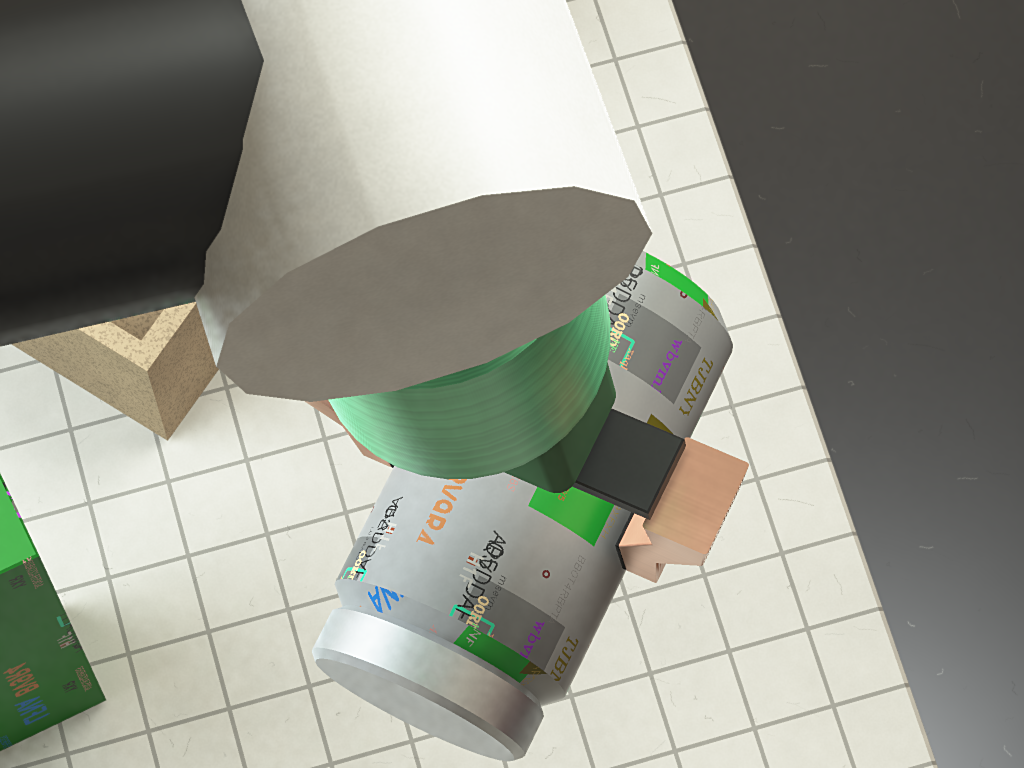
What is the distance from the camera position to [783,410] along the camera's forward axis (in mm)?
1168

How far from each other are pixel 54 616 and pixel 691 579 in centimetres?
25.2

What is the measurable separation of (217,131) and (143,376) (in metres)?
0.589

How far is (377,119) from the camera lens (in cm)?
51.3

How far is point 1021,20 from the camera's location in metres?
2.059

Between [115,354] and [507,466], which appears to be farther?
[115,354]

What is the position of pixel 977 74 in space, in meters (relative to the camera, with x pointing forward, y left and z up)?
(2.045, -0.309, 0.205)

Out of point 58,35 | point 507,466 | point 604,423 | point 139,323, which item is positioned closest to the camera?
point 58,35

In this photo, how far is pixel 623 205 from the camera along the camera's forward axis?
1.747 ft

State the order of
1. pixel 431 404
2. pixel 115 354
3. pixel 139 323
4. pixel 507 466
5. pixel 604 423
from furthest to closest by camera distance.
1. pixel 139 323
2. pixel 115 354
3. pixel 604 423
4. pixel 507 466
5. pixel 431 404

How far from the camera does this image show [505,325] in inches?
22.35

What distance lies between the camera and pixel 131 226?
51.9cm

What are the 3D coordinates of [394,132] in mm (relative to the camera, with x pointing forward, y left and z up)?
(513, 20, 42)

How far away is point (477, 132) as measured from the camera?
0.514m

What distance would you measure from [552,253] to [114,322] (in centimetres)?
65.2

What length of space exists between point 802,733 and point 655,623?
0.067 m

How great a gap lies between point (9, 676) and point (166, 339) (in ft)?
0.438

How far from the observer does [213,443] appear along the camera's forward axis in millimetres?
1162

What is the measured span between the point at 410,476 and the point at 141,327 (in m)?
0.421

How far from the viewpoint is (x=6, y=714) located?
1.084m

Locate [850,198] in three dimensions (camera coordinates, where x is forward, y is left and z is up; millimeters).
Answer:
(2014, -221, 121)

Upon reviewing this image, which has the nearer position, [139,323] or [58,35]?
[58,35]
